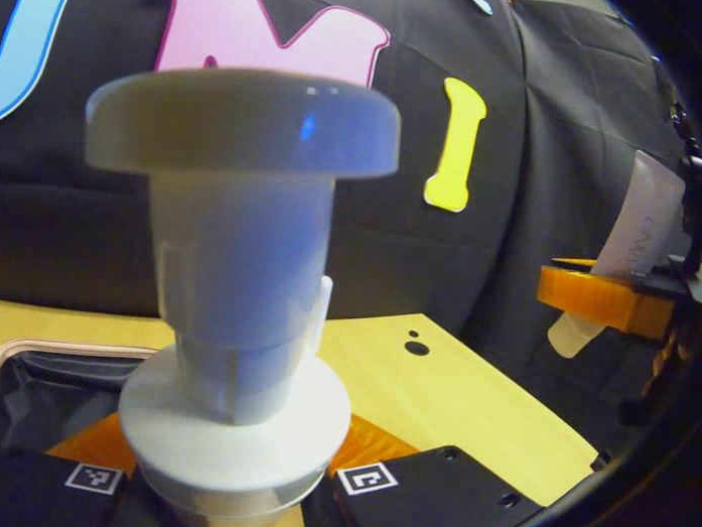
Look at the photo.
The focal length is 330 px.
[request] Estimate how far from the lens pixel (x=433, y=146) is. In cm, please.
[reply] 57.2 cm
[request] How far is the light wooden table seen at (x=457, y=389) from where the picture was taken? In cm, please.
[reply] 57.9 cm
[request] Note to self: check how much farther the black cloth wall seen at (x=95, y=229) is from the camera than the white pump bottle seen at (x=236, y=278). In cm, please.
[reply] 27.7 cm
[request] Along the viewing direction, how far away is pixel (x=483, y=343)? In cm, please.
[reply] 98.4 cm
[request] Pixel (x=279, y=67) — depth? In cm, please.
[reply] 34.7 cm
[request] I'd like to know the distance between the black cloth wall seen at (x=95, y=229) and the light wooden table seen at (x=457, y=389). In cm, please.
[reply] 69.2 cm
[request] Could you estimate how far pixel (x=154, y=377) is from the camera? In cm, please.
[reply] 7.1 cm
